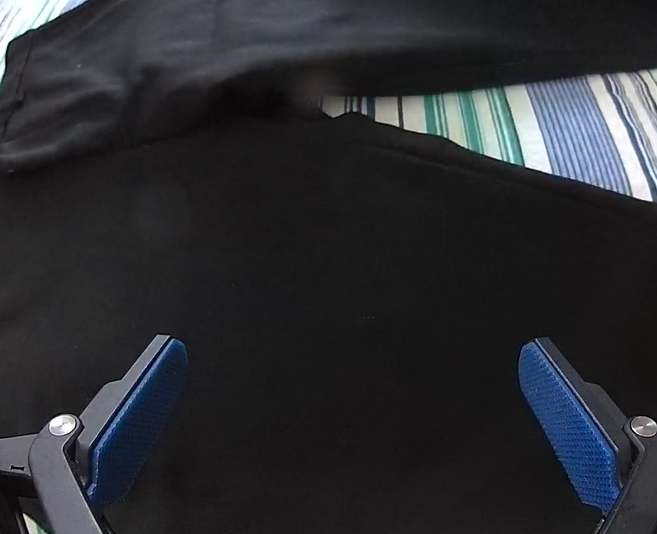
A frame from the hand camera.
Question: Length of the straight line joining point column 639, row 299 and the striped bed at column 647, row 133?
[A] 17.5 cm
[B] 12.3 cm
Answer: B

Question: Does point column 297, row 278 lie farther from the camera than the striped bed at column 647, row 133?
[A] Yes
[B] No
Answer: B

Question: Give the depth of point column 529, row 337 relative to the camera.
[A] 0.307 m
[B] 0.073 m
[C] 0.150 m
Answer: C

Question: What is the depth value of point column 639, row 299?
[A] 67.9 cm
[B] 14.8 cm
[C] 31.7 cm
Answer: B

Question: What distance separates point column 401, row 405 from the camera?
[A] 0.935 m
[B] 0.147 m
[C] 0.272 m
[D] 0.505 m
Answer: B

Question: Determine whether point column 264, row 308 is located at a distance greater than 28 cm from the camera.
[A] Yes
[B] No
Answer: B

